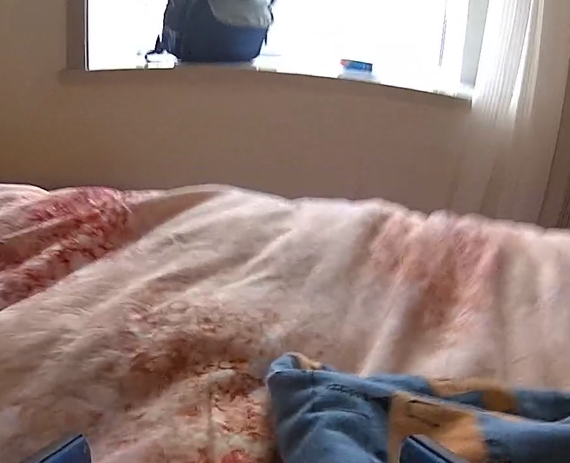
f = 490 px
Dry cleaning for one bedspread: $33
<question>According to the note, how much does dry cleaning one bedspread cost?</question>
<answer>$33</answer>
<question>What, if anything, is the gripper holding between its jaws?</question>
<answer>Nothing that can be seen</answer>
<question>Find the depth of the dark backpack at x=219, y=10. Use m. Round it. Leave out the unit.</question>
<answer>1.4</answer>
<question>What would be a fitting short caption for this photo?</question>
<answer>Floral bed beside a bright window</answer>
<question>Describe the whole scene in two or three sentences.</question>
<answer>A bed with a pale pink floral cover fills the foreground, with a piece of blue and orange-tan cloth lying on it. Behind it is a bright window with a dark backpack and a small blue and white item on the sill. A sheer white curtain hangs at the right.</answer>
